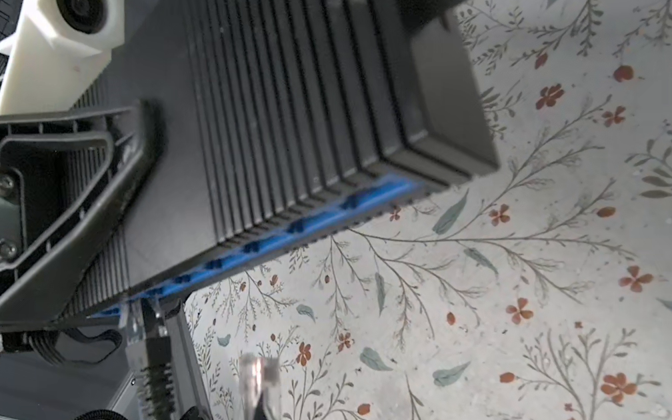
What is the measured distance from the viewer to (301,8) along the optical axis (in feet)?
0.274

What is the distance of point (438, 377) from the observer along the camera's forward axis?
0.283 metres

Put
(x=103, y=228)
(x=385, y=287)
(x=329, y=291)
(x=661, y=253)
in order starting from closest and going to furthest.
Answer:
(x=103, y=228) < (x=661, y=253) < (x=385, y=287) < (x=329, y=291)

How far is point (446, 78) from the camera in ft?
0.256

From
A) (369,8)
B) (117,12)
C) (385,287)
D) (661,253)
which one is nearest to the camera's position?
(369,8)

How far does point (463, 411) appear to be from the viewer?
262 mm

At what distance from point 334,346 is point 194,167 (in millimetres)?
279

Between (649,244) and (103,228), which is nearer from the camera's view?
(103,228)

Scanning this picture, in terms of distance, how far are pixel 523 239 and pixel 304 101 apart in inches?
9.40

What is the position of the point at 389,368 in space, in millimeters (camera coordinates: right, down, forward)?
(34, 104, 311)

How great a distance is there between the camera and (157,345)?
12.6cm

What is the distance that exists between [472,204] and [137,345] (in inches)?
9.96

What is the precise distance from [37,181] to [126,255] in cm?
4.9

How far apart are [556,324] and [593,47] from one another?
168mm

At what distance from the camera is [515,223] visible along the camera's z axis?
0.297m

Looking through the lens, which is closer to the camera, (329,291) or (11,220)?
(11,220)

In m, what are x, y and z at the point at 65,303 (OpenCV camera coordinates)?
(-0.088, 0.028, 0.133)

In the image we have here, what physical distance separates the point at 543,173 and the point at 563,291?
0.074 meters

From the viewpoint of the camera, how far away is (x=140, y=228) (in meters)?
0.113

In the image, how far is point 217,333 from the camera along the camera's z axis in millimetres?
492

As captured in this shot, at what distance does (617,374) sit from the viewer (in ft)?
0.735

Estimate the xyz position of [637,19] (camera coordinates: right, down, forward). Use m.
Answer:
(0.172, -0.102, 0.304)

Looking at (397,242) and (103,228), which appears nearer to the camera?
(103,228)
